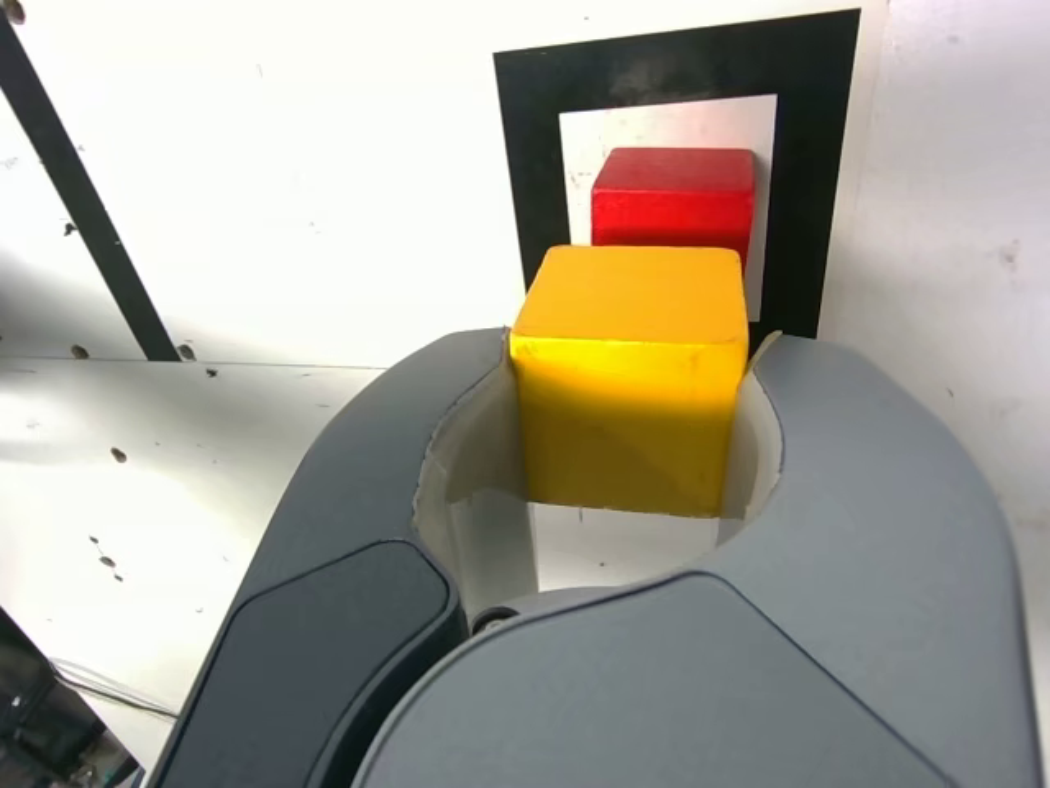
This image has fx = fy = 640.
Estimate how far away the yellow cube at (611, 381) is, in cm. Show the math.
Real span ≈ 3.6 cm
Edge pixels: (517, 381), (742, 381)
Span in the image = 742 − 517 = 225 px
Depth = focal length × real span ÷ span in the image = 640 × 3.6 ÷ 225 = 10.2 cm
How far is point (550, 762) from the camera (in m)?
0.051
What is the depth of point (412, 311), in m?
0.245
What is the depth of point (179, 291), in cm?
26.9
